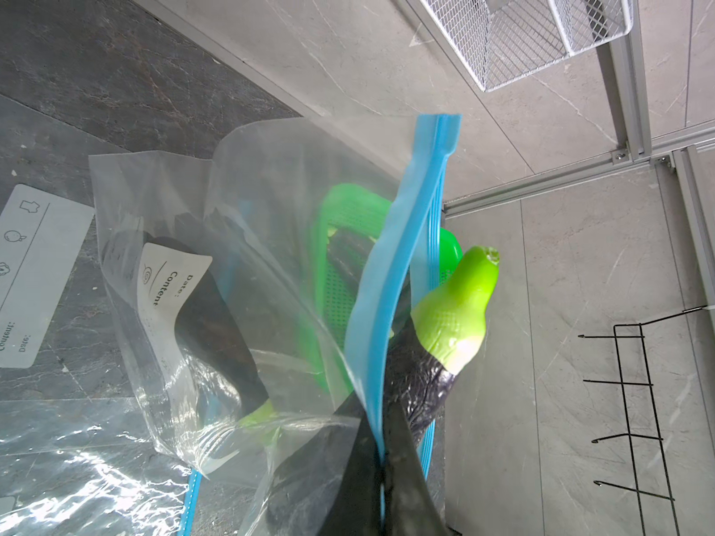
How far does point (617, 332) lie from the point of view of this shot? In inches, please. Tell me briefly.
Along the camera's viewing axis, point (617, 332) is 21.0 inches out.

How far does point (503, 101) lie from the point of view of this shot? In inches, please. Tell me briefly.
Along the camera's viewing axis, point (503, 101) is 18.8 inches out.

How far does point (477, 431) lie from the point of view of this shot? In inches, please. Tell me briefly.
Along the camera's viewing axis, point (477, 431) is 27.3 inches out.

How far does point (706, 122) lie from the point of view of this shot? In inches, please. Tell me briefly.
Along the camera's viewing axis, point (706, 122) is 18.0 inches out.

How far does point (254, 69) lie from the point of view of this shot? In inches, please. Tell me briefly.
Along the camera's viewing axis, point (254, 69) is 18.6 inches out.

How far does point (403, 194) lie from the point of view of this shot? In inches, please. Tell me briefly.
Along the camera's viewing axis, point (403, 194) is 2.7 inches out.

